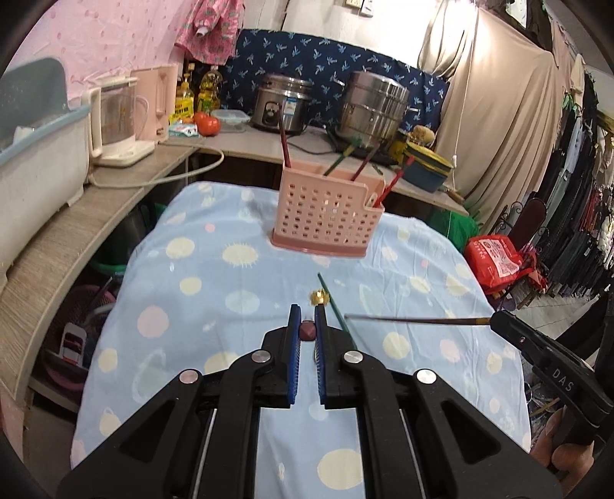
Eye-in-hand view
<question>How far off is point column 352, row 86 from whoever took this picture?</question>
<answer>77 cm.</answer>
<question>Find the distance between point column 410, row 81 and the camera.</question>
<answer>95 cm.</answer>
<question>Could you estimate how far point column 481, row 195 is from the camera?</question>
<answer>116 cm.</answer>
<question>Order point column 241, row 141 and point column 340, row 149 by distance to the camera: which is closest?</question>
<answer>Point column 241, row 141.</answer>
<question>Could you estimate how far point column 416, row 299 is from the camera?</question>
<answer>39 cm.</answer>
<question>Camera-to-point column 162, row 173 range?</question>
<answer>43 cm.</answer>
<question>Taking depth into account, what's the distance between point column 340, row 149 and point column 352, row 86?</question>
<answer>28 cm.</answer>
